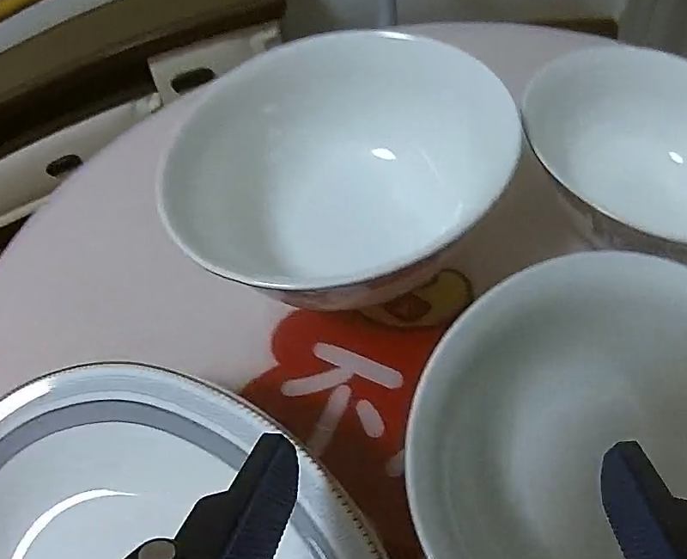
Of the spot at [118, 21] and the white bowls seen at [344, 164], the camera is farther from the spot at [118, 21].
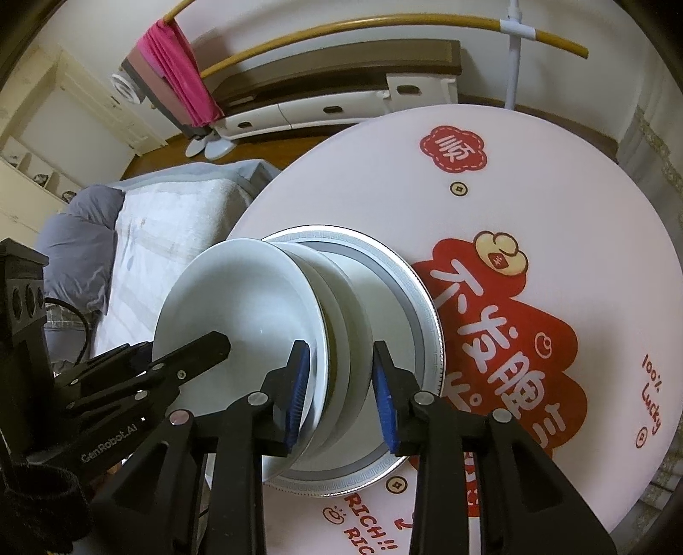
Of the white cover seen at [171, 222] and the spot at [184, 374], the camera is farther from the white cover seen at [171, 222].
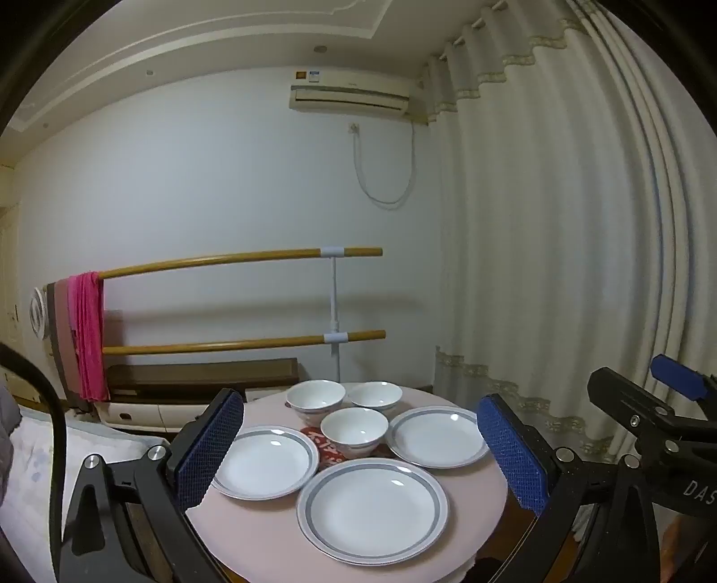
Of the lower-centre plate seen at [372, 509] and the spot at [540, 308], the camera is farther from the spot at [540, 308].
